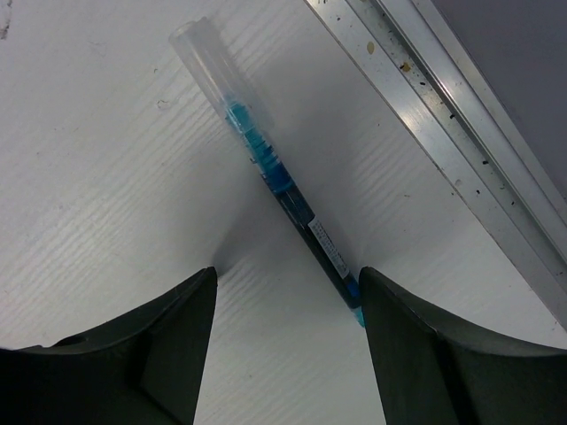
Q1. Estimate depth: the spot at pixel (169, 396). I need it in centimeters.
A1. 9.1

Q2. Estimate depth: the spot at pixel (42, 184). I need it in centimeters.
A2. 13.7

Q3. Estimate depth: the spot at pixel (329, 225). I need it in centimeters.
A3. 14.9

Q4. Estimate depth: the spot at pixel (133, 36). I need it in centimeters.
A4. 12.2

